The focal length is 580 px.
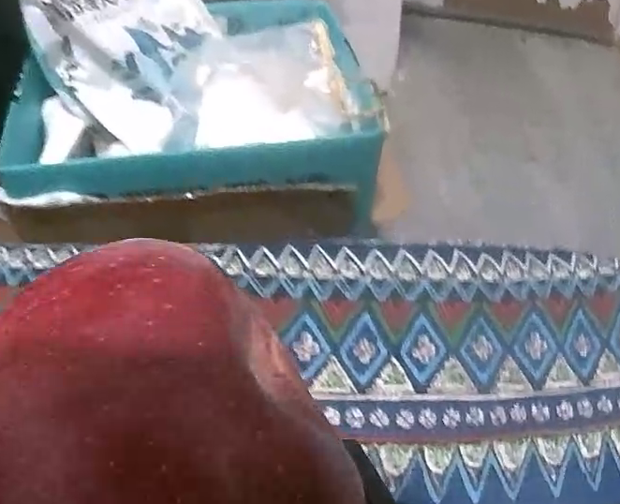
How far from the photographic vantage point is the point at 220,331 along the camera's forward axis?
0.237 ft

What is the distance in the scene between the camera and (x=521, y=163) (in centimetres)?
109.8

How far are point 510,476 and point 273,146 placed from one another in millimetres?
319

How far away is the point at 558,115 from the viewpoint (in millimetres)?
1236

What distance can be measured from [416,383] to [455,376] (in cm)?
2.5

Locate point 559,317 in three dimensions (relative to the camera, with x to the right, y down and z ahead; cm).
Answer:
(16.2, 3.7, 34.4)

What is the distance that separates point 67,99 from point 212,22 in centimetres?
18.9

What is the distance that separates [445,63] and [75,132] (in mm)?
1048

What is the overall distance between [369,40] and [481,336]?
91.0 cm

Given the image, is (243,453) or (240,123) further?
(240,123)

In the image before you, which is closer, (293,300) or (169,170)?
(293,300)

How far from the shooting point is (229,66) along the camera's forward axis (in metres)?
0.508

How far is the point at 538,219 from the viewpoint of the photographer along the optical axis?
99.0cm

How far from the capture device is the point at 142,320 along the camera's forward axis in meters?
0.068

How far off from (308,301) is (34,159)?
0.347 meters

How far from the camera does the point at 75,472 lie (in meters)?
0.057

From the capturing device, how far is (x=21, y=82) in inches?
20.81

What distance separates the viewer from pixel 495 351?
336 mm

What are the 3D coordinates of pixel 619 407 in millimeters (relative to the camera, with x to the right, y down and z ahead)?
(196, 86, 309)

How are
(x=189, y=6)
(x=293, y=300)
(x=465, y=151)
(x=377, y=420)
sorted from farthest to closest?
(x=465, y=151) → (x=189, y=6) → (x=293, y=300) → (x=377, y=420)

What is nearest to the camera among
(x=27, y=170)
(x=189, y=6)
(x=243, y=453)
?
(x=243, y=453)

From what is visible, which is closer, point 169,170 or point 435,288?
point 435,288

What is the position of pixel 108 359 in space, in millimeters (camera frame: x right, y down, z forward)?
(-23, 12, 63)
